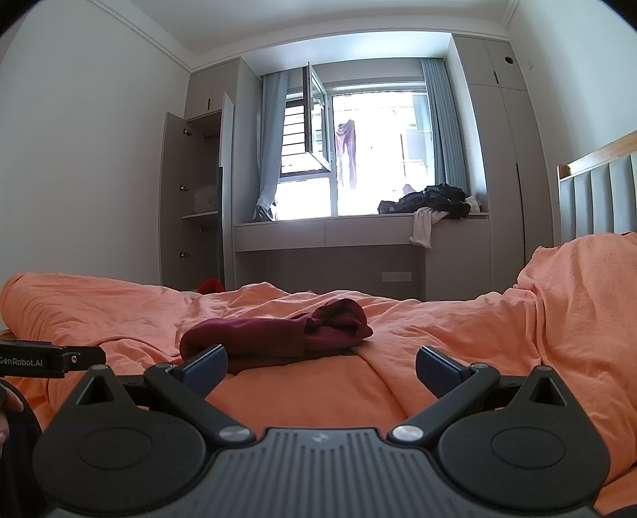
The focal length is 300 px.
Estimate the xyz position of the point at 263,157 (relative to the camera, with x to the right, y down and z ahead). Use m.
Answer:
(-0.496, -1.022, 2.340)

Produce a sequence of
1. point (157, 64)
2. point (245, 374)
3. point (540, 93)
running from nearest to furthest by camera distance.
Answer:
point (245, 374), point (540, 93), point (157, 64)

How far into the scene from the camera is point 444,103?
2028 mm

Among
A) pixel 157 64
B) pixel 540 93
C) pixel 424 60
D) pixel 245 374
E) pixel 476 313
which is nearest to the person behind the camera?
pixel 245 374

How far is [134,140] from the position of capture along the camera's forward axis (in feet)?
5.210

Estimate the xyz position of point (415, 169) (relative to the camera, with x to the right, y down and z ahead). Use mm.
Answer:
(862, -999, 2521)

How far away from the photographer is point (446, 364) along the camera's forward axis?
4.03 inches

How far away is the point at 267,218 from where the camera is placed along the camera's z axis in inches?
86.46

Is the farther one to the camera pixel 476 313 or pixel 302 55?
pixel 302 55

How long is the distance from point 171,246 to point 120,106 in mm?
1150

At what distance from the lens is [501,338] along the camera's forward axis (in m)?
0.400

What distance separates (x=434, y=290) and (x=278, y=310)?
1333 millimetres

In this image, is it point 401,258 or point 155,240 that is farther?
point 401,258

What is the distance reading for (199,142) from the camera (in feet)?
7.472

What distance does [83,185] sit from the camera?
1.238 metres

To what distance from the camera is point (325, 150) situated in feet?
7.934

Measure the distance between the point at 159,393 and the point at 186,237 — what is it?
95.18 inches

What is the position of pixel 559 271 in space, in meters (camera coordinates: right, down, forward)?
(0.585, -0.014, 0.555)

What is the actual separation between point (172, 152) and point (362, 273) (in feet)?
5.983

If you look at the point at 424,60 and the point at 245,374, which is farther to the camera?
the point at 424,60

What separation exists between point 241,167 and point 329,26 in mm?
1414

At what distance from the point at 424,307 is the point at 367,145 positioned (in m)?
2.392

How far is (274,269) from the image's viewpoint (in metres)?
2.465
